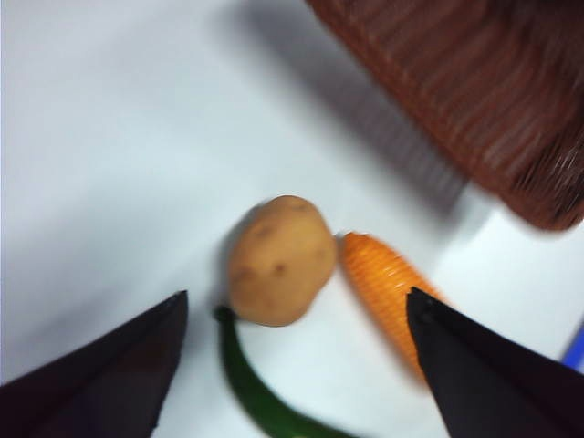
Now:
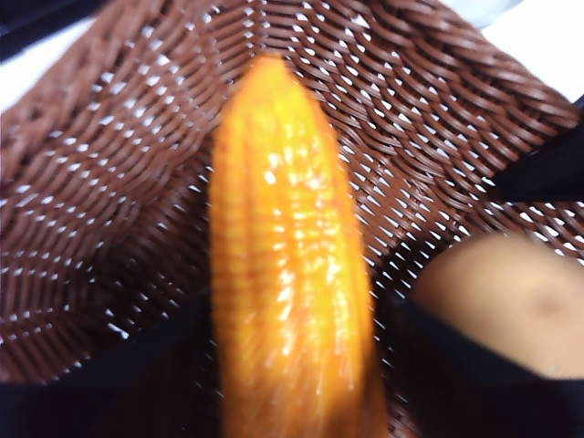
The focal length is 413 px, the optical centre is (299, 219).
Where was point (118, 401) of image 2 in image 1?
on the gripper
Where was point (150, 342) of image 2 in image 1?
on the gripper
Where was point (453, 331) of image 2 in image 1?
on the gripper
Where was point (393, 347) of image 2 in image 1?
on the gripper
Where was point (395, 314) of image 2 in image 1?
on the gripper
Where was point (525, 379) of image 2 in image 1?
on the gripper
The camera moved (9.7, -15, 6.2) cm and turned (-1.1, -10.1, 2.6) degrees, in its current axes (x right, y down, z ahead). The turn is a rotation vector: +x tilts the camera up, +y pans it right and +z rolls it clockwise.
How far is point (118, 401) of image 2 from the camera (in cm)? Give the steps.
In image 1: it moves with the camera, so can't triangulate
Estimated depth ≈ 7.4 cm
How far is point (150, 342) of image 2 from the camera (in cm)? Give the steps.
In image 1: it moves with the camera, so can't triangulate
Estimated depth ≈ 9.5 cm
